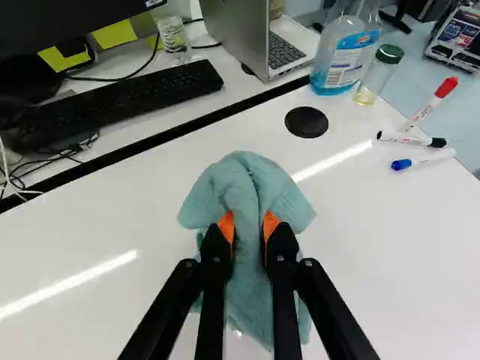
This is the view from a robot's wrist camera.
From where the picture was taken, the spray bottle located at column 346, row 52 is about 0.326 m away.
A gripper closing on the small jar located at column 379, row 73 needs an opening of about 0.041 m.
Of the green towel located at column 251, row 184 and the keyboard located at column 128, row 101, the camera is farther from the keyboard.
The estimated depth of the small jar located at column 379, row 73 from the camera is 0.330 m.
